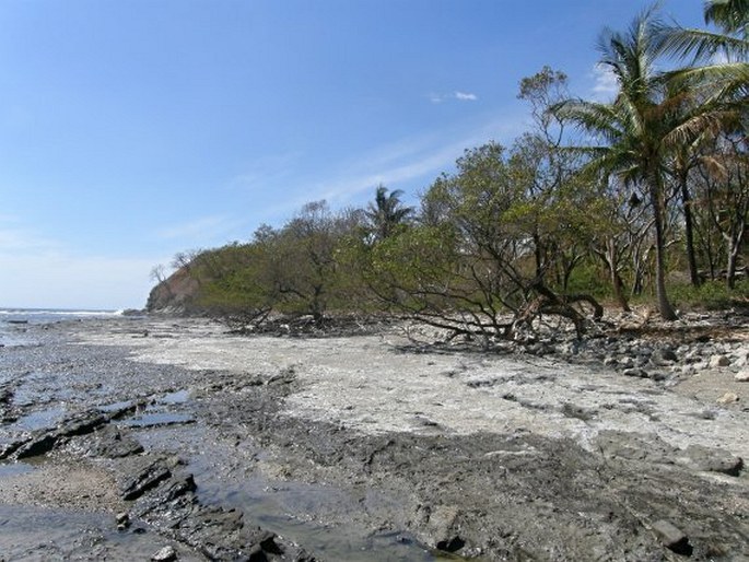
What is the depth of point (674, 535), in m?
4.348
